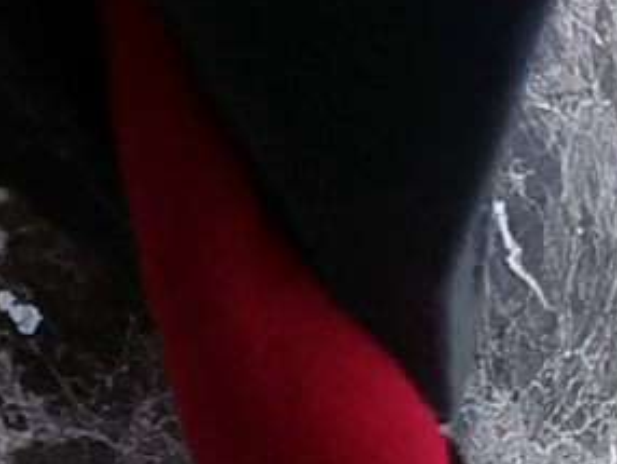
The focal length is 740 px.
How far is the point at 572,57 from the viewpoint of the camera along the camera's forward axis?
0.566 feet

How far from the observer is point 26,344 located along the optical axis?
107mm

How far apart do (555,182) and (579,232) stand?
0.057 ft

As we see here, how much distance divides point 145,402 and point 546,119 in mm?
112

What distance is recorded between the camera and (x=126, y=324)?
0.382 ft

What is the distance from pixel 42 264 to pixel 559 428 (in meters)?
0.145

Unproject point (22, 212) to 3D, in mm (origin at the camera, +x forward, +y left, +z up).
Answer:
(104, 42, 2)

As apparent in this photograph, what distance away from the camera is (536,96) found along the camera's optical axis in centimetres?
16.6

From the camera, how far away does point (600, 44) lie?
0.588 feet

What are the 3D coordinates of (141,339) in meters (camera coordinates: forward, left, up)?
(0.118, 0.027, -0.018)

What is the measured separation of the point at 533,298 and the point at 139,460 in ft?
0.336

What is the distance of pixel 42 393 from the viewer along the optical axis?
110 mm

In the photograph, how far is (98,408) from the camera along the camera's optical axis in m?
0.115

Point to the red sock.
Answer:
(290, 404)

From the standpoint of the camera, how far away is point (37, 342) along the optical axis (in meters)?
0.108
